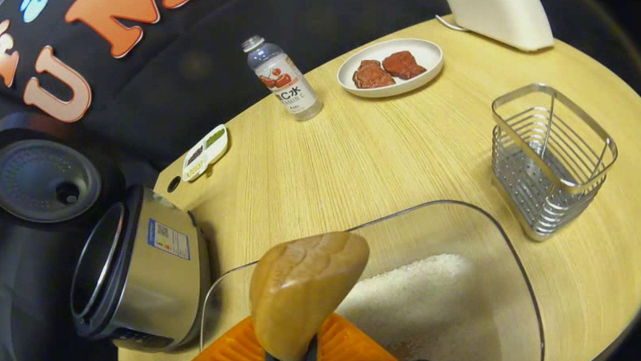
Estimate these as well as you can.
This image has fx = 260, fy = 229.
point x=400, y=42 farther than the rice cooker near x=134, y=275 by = 0.247 m
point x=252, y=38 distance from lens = 0.350 m
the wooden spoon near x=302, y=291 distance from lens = 0.076 m
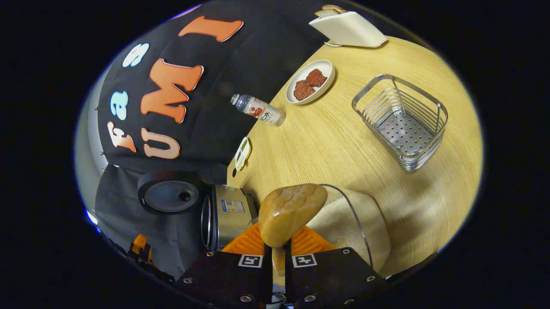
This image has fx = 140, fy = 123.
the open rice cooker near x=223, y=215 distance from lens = 0.289 m
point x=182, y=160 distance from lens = 0.846 m
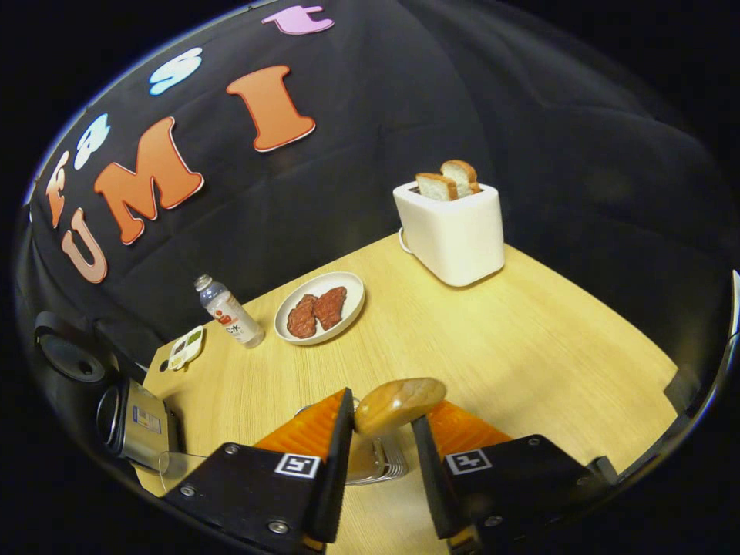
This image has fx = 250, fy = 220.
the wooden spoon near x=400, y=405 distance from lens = 0.104 m
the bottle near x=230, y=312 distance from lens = 0.419 m
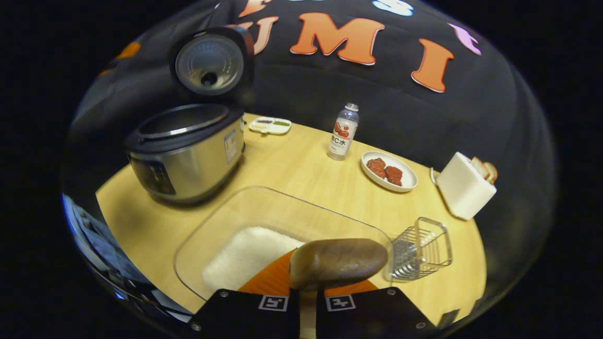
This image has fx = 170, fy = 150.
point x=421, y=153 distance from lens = 0.610 m
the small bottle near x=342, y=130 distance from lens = 0.454 m
